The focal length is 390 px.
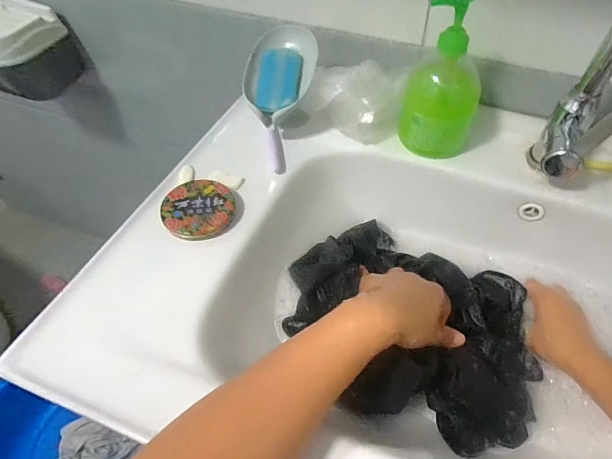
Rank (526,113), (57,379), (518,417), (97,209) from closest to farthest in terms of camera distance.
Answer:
(57,379), (518,417), (526,113), (97,209)

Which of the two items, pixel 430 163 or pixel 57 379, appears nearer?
pixel 57 379

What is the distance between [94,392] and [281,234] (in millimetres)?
218

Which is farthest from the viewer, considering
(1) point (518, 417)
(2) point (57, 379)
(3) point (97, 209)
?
(3) point (97, 209)

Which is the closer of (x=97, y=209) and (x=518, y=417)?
(x=518, y=417)

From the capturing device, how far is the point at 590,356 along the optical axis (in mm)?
338

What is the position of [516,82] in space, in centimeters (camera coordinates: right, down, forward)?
(25.4, -17.8, 44.4)

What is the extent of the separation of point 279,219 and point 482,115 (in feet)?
0.933

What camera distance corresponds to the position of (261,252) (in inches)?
16.28

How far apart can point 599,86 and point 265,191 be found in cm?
35.3

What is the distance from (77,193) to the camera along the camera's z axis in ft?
5.288

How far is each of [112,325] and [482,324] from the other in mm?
358

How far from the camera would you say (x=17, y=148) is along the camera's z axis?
1417 mm

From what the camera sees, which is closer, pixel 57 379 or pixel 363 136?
pixel 57 379

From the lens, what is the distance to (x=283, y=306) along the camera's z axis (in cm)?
41.0

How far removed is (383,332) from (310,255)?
0.542ft

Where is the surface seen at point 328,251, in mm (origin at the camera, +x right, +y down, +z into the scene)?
(27, 25, 436)

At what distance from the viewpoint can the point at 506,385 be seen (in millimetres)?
367

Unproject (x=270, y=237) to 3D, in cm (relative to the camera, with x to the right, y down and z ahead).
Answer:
(-3.7, 0.8, 42.4)

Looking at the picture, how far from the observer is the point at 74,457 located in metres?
0.742

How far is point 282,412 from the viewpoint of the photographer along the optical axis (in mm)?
249

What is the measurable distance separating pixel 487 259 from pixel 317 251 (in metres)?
0.229

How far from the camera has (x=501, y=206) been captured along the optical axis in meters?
0.469
